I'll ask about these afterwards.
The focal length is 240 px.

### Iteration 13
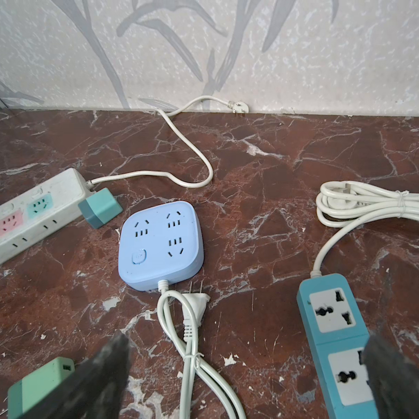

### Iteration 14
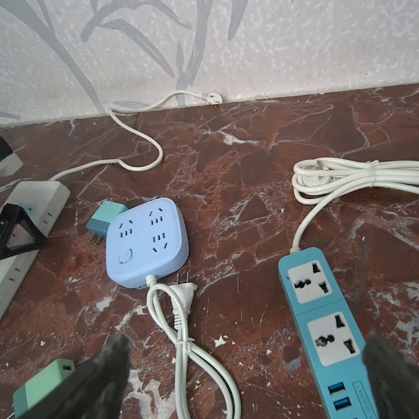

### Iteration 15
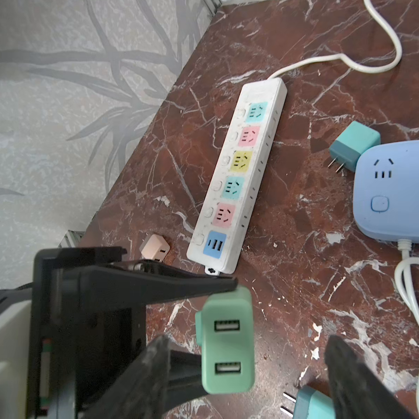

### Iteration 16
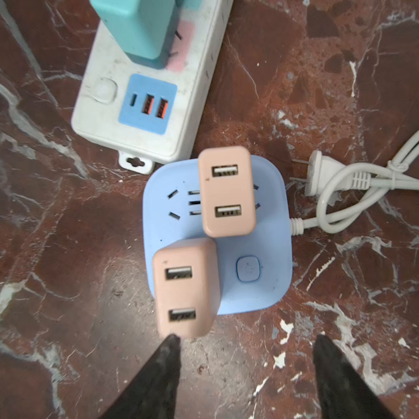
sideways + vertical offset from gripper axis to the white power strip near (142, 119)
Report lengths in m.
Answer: 0.067 to the left and 0.067 up
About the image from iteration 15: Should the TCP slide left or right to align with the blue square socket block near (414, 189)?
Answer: right
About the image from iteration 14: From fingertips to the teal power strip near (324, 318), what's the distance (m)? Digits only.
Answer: 0.148
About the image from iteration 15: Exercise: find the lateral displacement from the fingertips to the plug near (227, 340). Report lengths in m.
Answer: 0.006 to the left
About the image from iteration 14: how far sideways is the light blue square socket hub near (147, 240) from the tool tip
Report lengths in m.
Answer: 0.116 to the left
